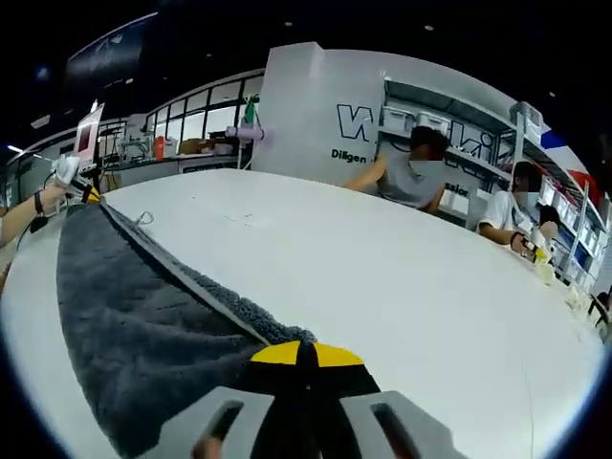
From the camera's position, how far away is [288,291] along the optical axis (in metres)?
0.216

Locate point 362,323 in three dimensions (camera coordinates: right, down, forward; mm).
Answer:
(54, 78, 185)

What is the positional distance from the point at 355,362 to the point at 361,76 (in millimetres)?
3144

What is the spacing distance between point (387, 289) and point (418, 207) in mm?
1178

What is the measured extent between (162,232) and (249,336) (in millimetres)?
284

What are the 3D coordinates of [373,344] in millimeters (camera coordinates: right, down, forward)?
(59, 91, 161)

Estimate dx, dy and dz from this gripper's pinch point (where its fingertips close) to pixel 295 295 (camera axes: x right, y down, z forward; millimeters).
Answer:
(-25, 0, 84)

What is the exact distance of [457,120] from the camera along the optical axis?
1.718 meters

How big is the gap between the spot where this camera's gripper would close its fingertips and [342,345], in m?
0.048

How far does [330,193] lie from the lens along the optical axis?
717mm

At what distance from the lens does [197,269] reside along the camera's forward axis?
0.223 metres

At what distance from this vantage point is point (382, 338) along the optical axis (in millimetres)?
168

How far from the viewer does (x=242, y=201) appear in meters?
0.497

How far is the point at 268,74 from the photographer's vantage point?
219.8 cm

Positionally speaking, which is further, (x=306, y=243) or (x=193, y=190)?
(x=193, y=190)

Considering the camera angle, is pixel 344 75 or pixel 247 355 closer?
pixel 247 355

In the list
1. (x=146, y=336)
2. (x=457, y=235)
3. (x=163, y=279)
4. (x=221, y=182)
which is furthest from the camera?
(x=221, y=182)

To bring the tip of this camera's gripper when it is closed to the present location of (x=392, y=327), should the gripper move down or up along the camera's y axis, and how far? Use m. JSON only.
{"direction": "down", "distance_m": 0.029}

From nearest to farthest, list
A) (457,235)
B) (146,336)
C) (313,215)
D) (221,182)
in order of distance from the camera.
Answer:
(146,336)
(313,215)
(457,235)
(221,182)

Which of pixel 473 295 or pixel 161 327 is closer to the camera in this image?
pixel 161 327

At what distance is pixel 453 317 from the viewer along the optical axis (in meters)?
0.194

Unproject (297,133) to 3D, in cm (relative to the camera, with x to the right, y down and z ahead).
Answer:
(-15.2, -155.3, 248.9)

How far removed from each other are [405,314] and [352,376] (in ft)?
0.528

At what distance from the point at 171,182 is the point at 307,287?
2.626 feet

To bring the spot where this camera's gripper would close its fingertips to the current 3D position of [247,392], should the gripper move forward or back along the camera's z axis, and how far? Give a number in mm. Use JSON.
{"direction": "back", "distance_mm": 71}

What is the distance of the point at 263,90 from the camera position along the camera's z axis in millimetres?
2339

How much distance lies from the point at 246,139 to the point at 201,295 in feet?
8.722
